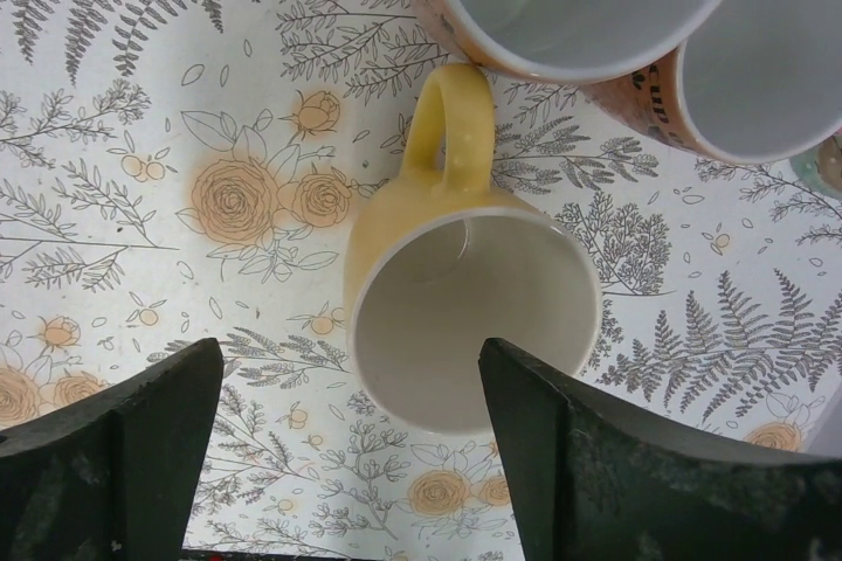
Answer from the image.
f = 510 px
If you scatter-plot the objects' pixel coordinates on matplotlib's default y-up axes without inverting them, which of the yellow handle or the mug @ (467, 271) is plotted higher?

the mug

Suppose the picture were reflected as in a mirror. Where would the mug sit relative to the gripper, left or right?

left

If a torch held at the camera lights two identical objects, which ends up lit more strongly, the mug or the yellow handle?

the yellow handle

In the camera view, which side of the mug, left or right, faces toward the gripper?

left

